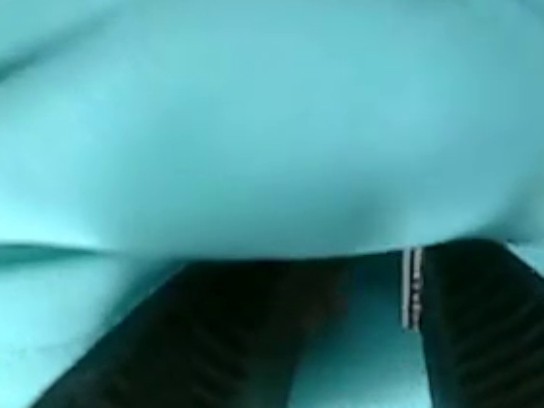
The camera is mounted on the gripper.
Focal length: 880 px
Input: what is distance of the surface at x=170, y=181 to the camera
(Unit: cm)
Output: 10.0 centimetres
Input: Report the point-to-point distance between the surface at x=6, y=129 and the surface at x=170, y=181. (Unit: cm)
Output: 1.7 centimetres
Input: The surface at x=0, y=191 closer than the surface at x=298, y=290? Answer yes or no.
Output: Yes
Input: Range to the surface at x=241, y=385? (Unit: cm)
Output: 10.0 centimetres
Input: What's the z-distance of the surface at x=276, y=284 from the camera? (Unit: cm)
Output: 11.6 centimetres
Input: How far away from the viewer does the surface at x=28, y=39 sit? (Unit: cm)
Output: 9.6 centimetres
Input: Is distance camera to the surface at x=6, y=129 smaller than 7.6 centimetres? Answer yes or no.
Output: No
